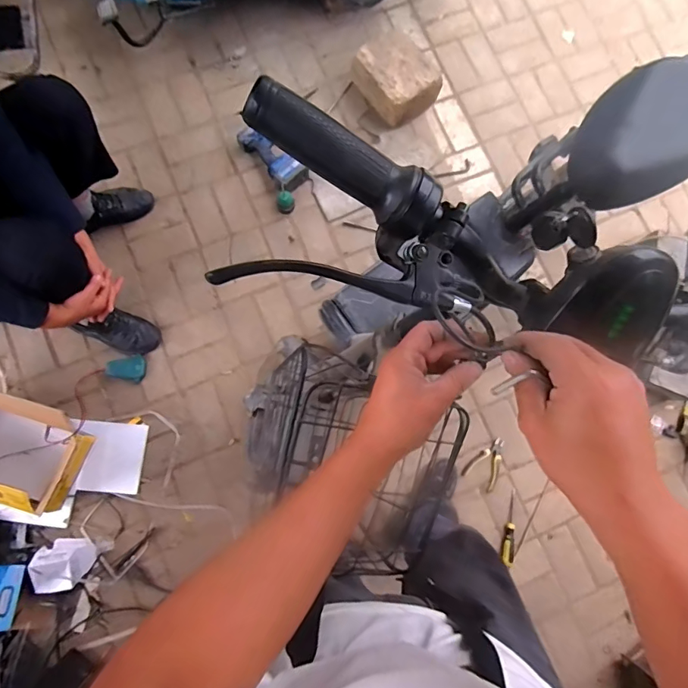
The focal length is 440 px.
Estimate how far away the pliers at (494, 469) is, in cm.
126.5
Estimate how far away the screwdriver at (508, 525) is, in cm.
123.4
